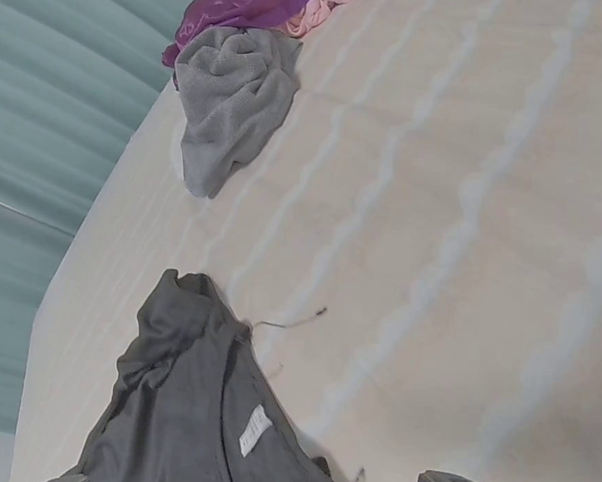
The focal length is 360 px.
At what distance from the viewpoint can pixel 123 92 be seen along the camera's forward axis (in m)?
1.37

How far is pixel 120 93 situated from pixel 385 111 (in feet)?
4.78

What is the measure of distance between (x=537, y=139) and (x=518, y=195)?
39mm

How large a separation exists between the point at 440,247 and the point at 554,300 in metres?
0.07

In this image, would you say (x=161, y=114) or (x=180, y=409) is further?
(x=161, y=114)

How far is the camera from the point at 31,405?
73.2 centimetres

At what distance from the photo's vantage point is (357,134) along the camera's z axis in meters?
0.29

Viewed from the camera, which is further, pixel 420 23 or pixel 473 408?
pixel 420 23

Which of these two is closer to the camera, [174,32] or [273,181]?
[273,181]

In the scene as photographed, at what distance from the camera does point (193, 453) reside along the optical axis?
0.789 feet

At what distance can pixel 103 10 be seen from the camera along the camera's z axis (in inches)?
47.16

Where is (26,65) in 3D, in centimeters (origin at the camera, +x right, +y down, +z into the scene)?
(-105.1, -75.7, 113.0)

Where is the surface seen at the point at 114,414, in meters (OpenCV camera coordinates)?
(-0.213, 0.196, 0.343)

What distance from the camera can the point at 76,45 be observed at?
3.946 feet

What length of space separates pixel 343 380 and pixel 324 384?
0.54 inches

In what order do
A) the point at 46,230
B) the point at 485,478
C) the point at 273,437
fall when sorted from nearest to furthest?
the point at 485,478, the point at 273,437, the point at 46,230

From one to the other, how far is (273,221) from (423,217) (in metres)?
0.14

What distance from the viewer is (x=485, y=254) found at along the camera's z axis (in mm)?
180

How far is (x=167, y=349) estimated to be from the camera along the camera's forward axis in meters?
0.30

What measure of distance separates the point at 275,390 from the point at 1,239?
5.783ft

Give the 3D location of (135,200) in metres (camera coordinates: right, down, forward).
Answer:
(-0.344, -0.093, 0.709)

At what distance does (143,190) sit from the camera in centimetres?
69.8

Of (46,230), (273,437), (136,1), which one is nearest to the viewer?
(273,437)
